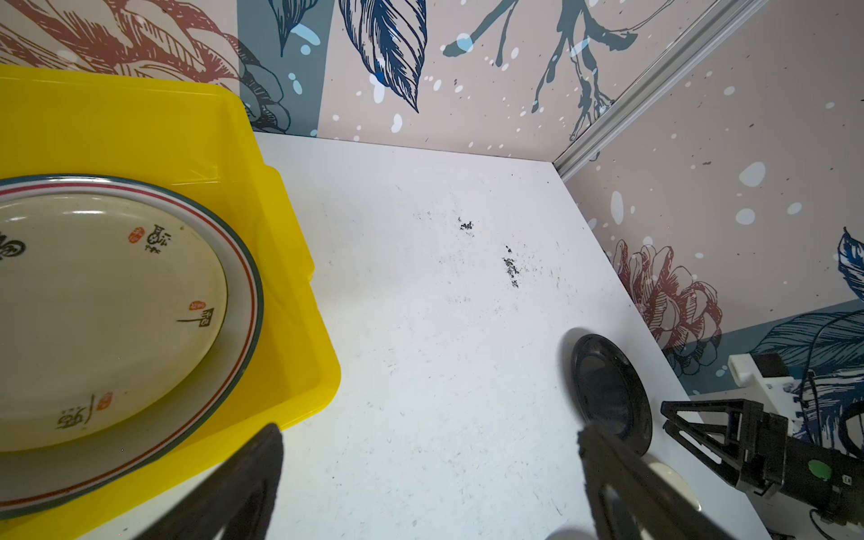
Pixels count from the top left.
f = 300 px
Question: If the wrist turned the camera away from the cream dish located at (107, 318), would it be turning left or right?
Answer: right

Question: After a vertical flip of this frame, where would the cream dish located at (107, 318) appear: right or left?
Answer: left

